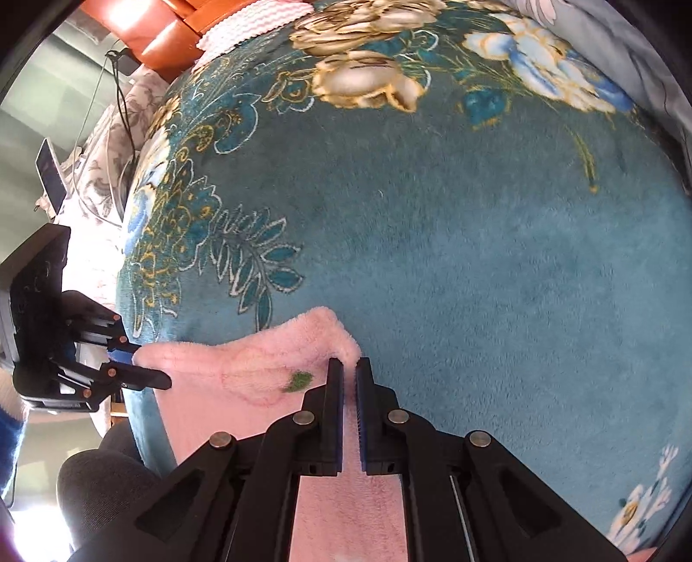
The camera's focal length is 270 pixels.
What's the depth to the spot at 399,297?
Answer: about 14.1 centimeters
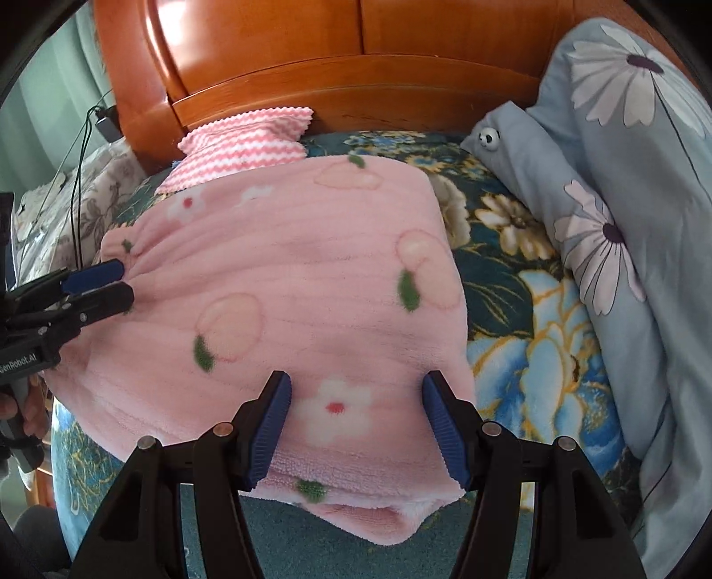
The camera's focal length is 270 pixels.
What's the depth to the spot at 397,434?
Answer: about 10.2 centimeters
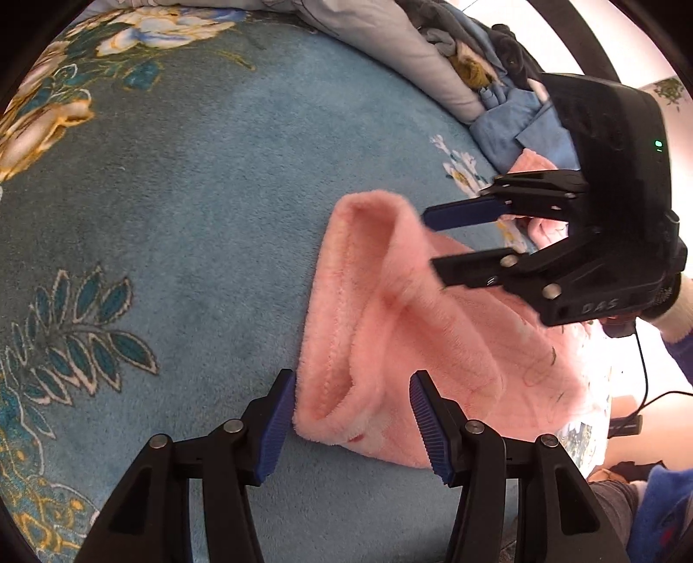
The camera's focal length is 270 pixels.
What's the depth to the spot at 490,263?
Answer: about 11.7 centimeters
